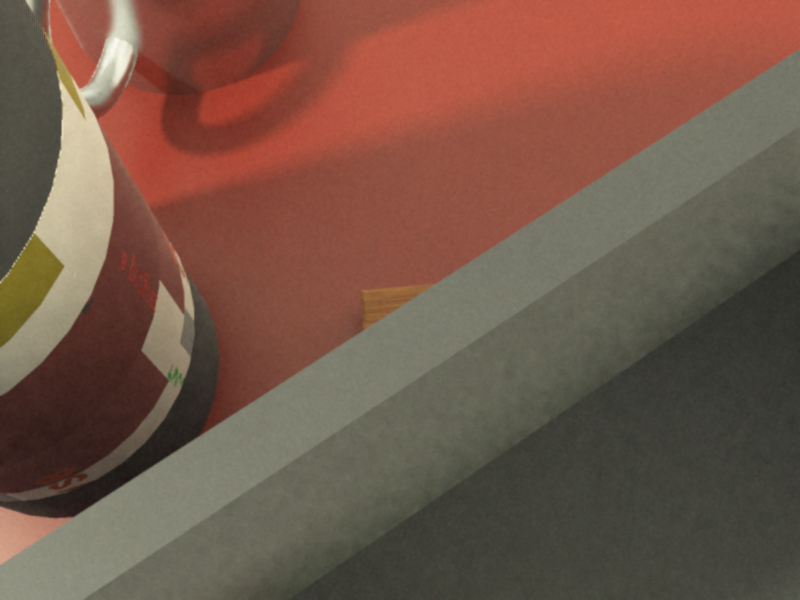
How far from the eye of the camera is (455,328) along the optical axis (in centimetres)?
15.2

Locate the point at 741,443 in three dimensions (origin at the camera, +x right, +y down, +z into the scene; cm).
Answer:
(9.9, 4.2, 31.4)

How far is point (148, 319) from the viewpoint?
0.24 metres

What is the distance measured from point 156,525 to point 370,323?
0.17 m

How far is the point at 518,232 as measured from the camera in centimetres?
15.6

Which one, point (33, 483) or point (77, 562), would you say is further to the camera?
point (33, 483)

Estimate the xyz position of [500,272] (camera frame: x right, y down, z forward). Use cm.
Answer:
(1.4, -0.4, 15.4)

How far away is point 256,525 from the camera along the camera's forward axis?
17.2 centimetres

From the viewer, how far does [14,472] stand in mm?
241

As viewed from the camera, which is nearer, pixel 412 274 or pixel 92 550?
pixel 92 550

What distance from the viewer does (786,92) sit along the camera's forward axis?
162mm

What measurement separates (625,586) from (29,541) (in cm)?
16.9

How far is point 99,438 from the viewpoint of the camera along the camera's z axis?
0.25 metres

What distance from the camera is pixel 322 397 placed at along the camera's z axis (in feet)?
0.49

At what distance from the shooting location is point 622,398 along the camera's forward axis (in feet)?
1.04

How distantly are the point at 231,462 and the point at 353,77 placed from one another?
0.750 ft

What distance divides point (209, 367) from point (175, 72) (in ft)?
0.32

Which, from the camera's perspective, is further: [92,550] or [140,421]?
[140,421]

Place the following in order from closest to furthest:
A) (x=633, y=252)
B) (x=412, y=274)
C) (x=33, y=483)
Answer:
(x=633, y=252), (x=33, y=483), (x=412, y=274)

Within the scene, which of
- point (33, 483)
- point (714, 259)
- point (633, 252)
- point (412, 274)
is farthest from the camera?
point (412, 274)

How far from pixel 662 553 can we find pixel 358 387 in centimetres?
18.5

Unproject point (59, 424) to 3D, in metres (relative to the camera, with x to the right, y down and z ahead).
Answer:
(-0.071, 0.026, 0.227)

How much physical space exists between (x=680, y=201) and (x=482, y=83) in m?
0.20
